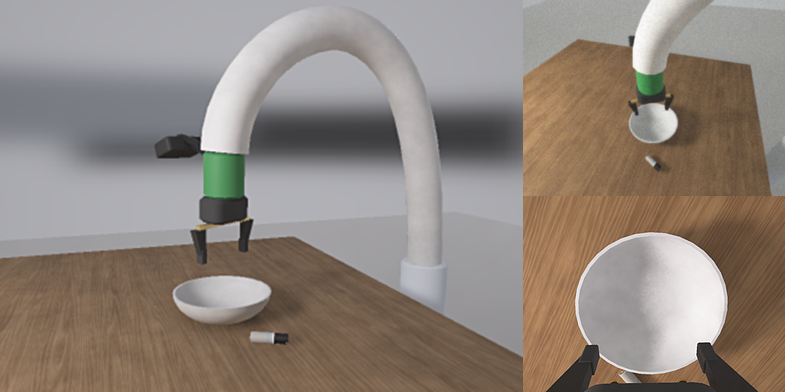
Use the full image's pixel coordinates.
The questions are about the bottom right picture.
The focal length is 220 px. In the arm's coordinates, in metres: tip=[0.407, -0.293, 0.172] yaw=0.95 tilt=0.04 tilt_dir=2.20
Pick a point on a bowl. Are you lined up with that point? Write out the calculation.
Bowl: pixel (651, 302)
Where the gripper would land: (645, 307)
Offset right in the picture ≈ 0.007 m
Offset up in the picture ≈ 0.005 m
Picture right, in the arm's axes = (cos(yaw), sin(yaw)) = (cos(0.95), sin(0.95)) = (0.582, 0.813)
Picture up, in the arm's axes = (-sin(yaw), cos(yaw)) = (-0.813, 0.582)
Move = offset right * picture right + offset up * picture up = 0.007 * (0.582, 0.813) + 0.005 * (-0.813, 0.582) = (0.000, 0.009) m
Target = tip + move = (0.407, -0.293) + (0.000, 0.009) = (0.407, -0.284) m
Distance to move = sqrt(0.000^2 + 0.009^2) = 0.009 m
Lined up (within 0.02 m)? 0.009 < 0.02, so yes
